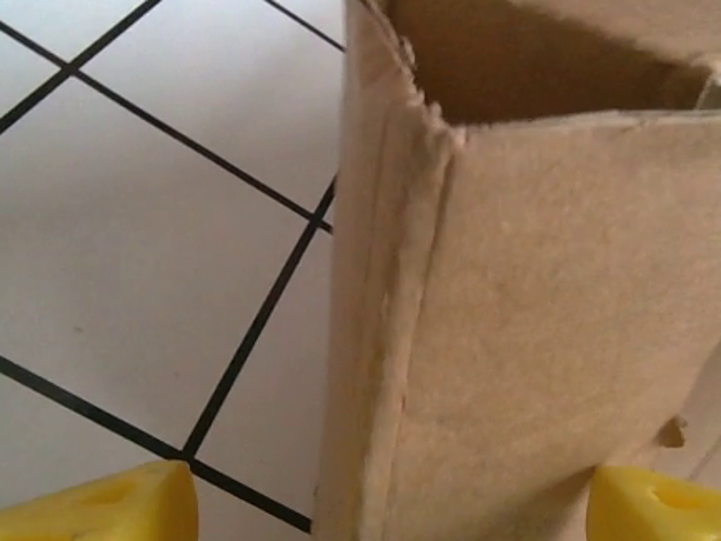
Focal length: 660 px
nearer the camera? the point at (x=247, y=178) or the point at (x=64, y=263)
The point at (x=64, y=263)
In this picture, how far from the camera is the point at (x=70, y=343)? In millimetres, please.
Roughly 184mm
What's the camera's distance to the point at (x=313, y=107)? In millimetres, please.
Roughly 276mm
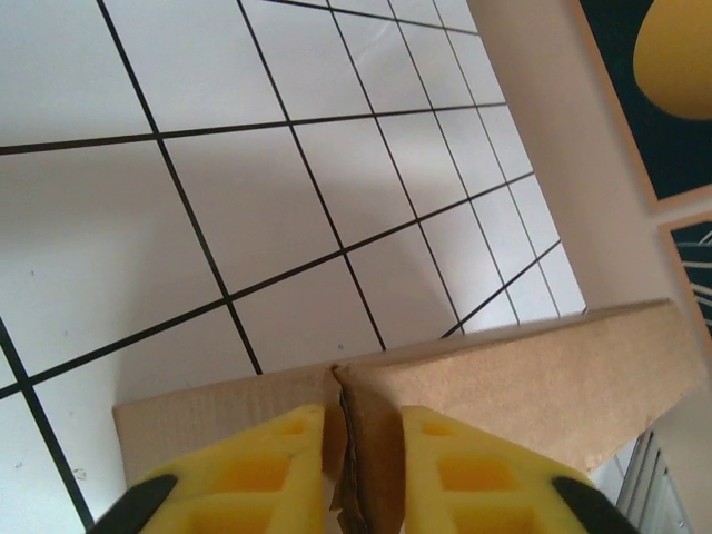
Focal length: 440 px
nearer the camera? the point at (x=682, y=49) or the point at (x=148, y=470)
The point at (x=148, y=470)
In this picture, how far from the camera is the point at (x=593, y=414)? In millimetres, please.
Roughly 155mm
What's the camera's distance to the point at (x=165, y=206)? In millimetres, please.
Roughly 240mm
